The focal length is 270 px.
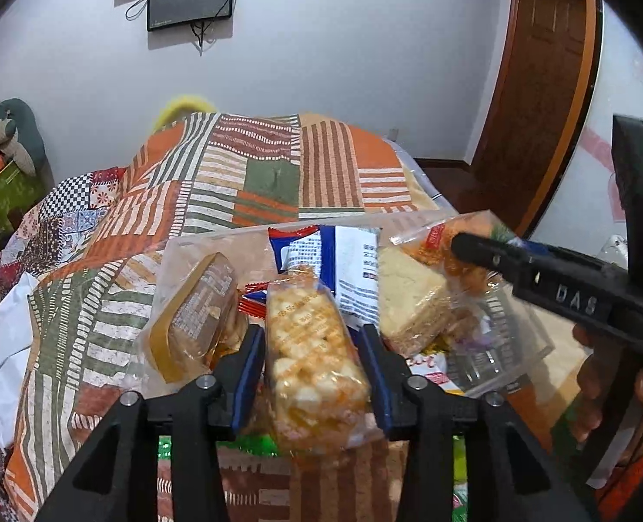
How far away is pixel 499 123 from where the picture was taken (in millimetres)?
1501

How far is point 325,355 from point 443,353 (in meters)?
0.125

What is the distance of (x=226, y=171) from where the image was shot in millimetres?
427

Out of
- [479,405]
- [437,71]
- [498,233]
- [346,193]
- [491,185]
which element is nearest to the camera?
[479,405]

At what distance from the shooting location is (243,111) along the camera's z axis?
119.8 cm

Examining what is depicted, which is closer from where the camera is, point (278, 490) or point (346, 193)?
point (278, 490)

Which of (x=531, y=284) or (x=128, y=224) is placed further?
(x=128, y=224)

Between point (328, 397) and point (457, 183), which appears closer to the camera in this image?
point (328, 397)

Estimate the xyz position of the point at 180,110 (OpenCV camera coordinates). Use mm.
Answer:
(-700, -762, 1048)

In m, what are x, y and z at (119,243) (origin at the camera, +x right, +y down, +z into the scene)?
(-0.293, -0.026, 0.308)

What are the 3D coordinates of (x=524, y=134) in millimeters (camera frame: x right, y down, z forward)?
(1442, -891, 1321)

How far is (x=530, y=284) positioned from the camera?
9.2 cm

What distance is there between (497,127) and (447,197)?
78.2 cm

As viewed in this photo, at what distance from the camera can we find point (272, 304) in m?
0.116

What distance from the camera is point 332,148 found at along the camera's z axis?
21.95 inches

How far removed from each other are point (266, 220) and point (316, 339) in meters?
0.369

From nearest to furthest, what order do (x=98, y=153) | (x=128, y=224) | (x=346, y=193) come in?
(x=128, y=224) < (x=346, y=193) < (x=98, y=153)

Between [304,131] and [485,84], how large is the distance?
1920 millimetres

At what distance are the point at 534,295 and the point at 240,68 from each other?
1426mm

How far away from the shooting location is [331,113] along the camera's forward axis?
138.2cm

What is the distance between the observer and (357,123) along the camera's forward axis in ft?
4.881

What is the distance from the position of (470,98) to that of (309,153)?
1848 mm

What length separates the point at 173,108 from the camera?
1.026 meters
